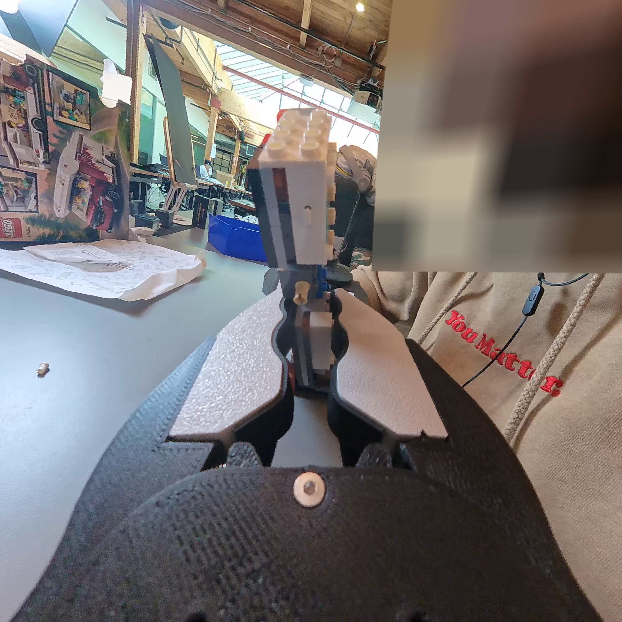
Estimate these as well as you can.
camera to the spot at pixel (282, 257) distance pls
[cm] Tell me briefly.
About 9.5 centimetres.
Which is farther from the spot the photo was taken from, the spot at pixel (500, 529) or the spot at pixel (370, 28)? Tell me briefly.
The spot at pixel (370, 28) is further.
Give the depth of the spot at pixel (16, 295) relative to the camera. [cm] Tell me briefly.
I'd say 29.9 centimetres.
Pick the farther one: the spot at pixel (355, 292) or the spot at pixel (597, 540). Tell me briefly.
The spot at pixel (355, 292) is the more distant one.
What is the depth value of the spot at pixel (115, 334)? [cm] Tell me briefly.
Maybe 28.9 centimetres.
I need the actual distance from the spot at pixel (16, 295) to the spot at pixel (597, 540), not the on-screen one. [cm] Tell me briefly.
My estimate is 53.8 centimetres.
